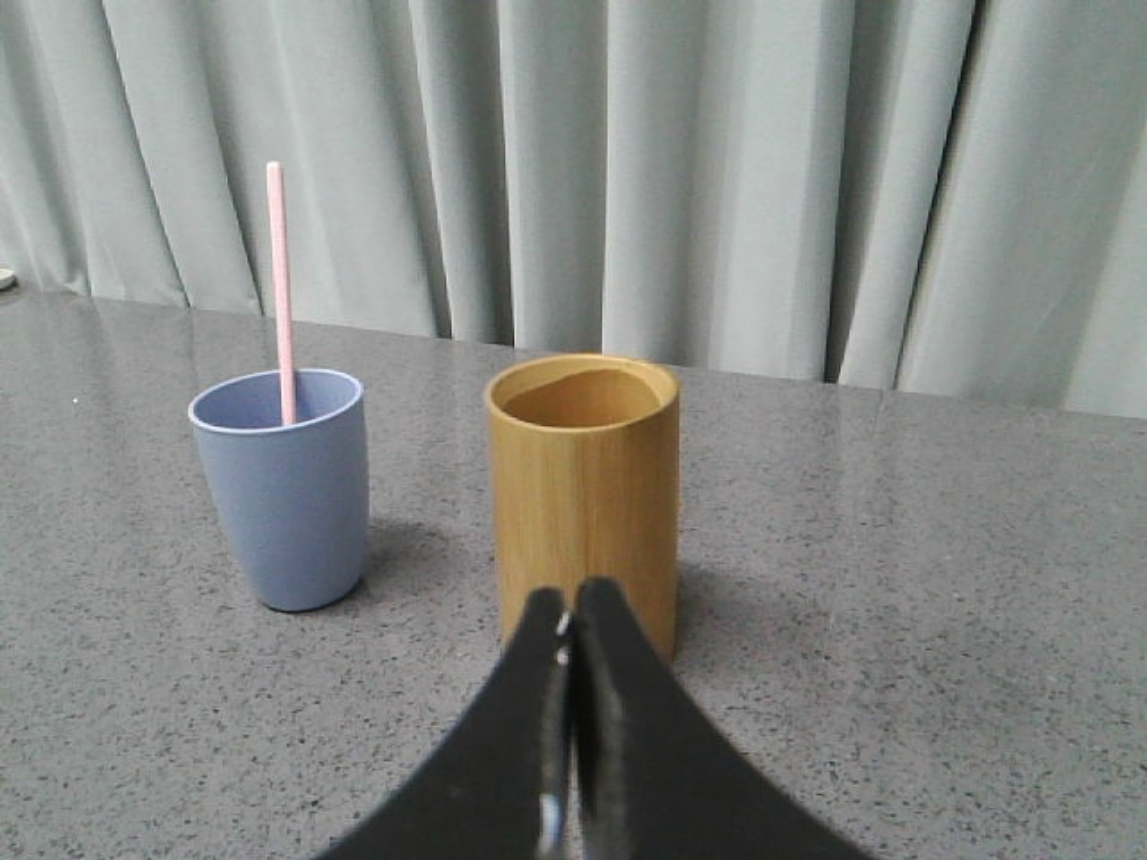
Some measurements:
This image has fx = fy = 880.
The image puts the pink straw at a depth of 17.9 in.
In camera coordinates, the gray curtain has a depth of 24.6 in.
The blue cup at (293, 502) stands 4.1 in high.
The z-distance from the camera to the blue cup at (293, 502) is 15.9 in.
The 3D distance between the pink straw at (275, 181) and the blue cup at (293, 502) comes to 6.6 in.
